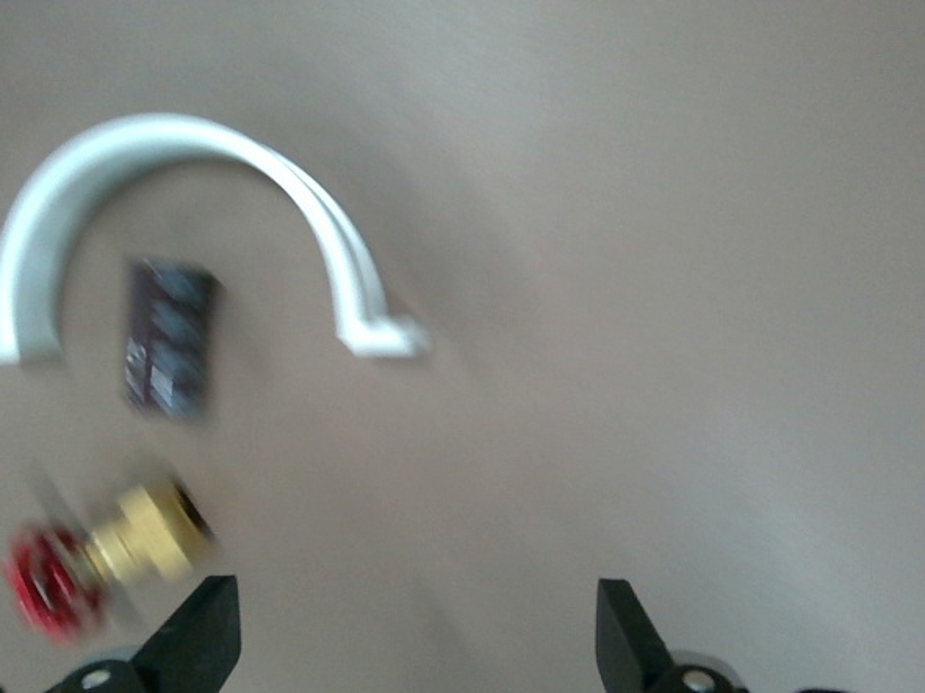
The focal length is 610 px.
Hit the dark brown cylindrical capacitor sideways toward the nearest side edge of the frame. Which way is that, left or right?
(1) right (2) left
(2)
Which side of the dark brown cylindrical capacitor do I nudge, right or left, so it ends up closer to the middle of the image?
(1) left (2) right
(1)
